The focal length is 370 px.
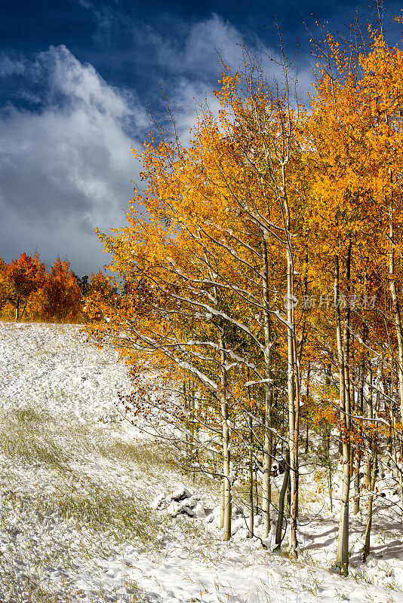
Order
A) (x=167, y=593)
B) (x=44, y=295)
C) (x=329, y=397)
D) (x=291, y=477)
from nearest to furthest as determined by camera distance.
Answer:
(x=167, y=593) → (x=291, y=477) → (x=329, y=397) → (x=44, y=295)

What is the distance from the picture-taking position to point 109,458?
13664 mm

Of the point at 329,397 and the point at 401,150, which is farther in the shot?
the point at 329,397

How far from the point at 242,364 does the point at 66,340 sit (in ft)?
79.1

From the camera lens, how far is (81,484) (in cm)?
1032

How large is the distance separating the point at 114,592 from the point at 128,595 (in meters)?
0.23

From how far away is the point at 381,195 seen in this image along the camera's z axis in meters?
6.70

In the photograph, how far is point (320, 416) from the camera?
8.94m

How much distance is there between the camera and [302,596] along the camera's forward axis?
4.42m

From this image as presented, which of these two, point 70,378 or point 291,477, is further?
point 70,378

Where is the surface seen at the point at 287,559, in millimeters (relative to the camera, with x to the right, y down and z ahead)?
(1343, 4054, 5828)

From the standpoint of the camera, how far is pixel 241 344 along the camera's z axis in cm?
870

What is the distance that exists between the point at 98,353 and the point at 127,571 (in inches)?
928

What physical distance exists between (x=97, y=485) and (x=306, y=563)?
6.67 m

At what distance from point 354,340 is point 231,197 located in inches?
222

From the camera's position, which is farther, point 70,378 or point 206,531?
point 70,378

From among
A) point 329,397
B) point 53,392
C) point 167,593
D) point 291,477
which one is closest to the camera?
point 167,593

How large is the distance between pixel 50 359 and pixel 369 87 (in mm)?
24120

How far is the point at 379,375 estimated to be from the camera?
31.9 ft

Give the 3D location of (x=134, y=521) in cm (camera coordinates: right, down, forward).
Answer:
(-151, 499, 840)

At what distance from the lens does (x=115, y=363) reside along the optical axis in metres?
26.7

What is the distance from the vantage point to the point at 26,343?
27359 mm

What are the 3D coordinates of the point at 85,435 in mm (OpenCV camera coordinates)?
(-5026, 5812, 16125)
